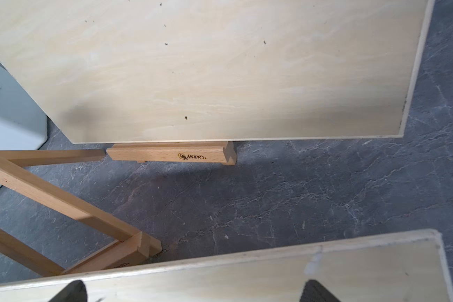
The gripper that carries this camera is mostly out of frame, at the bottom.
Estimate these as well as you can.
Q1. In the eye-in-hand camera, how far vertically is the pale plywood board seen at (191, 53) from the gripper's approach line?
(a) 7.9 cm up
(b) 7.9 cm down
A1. a

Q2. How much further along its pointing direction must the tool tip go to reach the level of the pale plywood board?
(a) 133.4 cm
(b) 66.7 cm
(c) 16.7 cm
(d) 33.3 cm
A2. c

